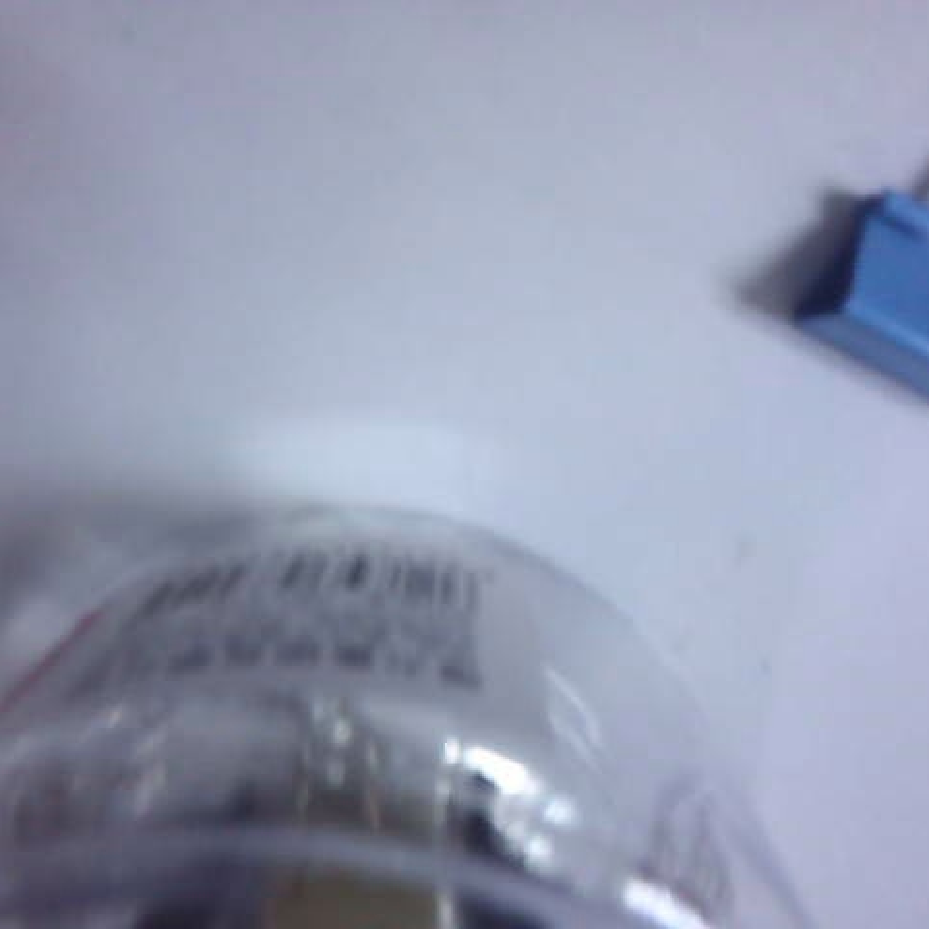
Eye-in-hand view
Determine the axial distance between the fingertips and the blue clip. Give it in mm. Close to 25 millimeters.
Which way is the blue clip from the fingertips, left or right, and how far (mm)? 59 millimeters right or so.
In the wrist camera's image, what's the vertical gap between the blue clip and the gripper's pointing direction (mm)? Just 50 millimeters up.
